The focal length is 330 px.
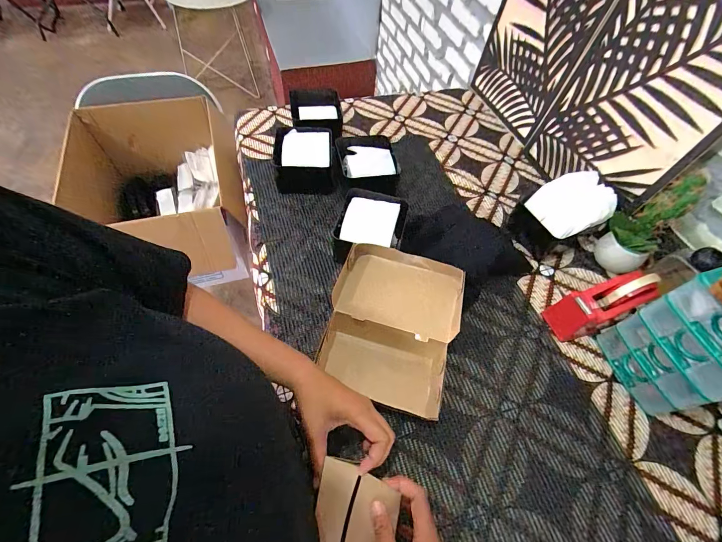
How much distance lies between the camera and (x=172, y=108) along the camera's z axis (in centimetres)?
100.2

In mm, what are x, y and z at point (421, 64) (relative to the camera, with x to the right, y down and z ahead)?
(250, -845, 1354)

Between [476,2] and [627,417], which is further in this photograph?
[476,2]

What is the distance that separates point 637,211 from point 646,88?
21.2 cm

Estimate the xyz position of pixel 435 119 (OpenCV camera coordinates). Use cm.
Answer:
(20.3, -41.3, 90.1)

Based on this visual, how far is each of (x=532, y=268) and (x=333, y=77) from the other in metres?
1.768

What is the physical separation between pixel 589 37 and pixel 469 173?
1.071ft

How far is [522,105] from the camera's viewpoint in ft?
2.714

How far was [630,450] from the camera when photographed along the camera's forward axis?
0.473 metres

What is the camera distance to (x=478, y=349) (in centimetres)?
54.3

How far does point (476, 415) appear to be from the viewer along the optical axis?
1.601 ft

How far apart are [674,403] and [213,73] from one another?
8.619 feet

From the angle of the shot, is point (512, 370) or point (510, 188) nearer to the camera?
point (512, 370)

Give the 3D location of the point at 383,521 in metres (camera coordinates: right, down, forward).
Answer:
(0.022, 0.249, 0.329)

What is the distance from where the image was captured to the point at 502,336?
0.562 meters

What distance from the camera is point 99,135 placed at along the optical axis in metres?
1.003

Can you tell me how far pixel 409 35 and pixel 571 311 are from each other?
1.405m

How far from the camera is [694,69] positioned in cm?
51.5

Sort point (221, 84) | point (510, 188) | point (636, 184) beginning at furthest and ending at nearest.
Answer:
1. point (221, 84)
2. point (510, 188)
3. point (636, 184)

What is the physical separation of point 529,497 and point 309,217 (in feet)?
1.868

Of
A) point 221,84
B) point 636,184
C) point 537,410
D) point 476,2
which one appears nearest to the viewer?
point 537,410

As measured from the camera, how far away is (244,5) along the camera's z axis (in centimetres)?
204.2
